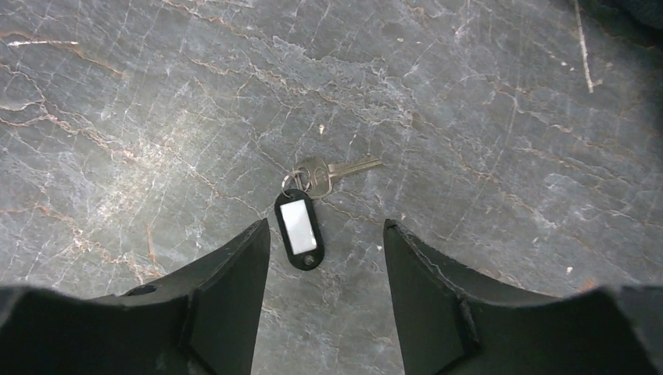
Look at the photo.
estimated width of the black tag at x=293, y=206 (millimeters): 21
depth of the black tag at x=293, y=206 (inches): 8
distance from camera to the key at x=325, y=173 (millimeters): 200
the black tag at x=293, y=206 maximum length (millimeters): 48
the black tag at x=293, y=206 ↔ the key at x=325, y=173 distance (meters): 0.03
